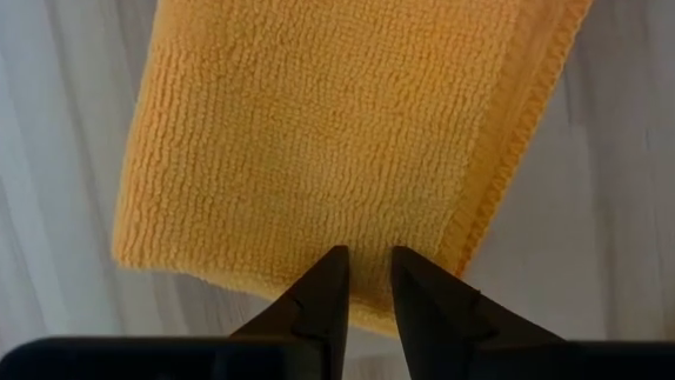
depth from camera for the orange towel seen at [329, 127]

Around 10.5 centimeters.

Camera distance of the point at [226, 251]?

Around 10.7 centimeters.

What distance is the point at [553, 248] from the camera at?

Around 11.5 centimeters.

Depth to the point at [131, 165], please.

Around 10.3 centimeters.

What's the camera depth reading for the point at [235, 31]?

Around 10.1 centimeters.

Depth estimate for the point at [630, 198], please.

Around 11.2 centimeters.

Give me the range from the camera to the point at [533, 7].

Around 10.1 centimeters.

